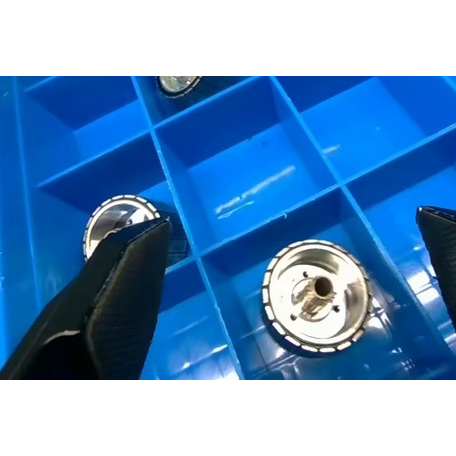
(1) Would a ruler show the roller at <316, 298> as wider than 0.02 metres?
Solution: Yes
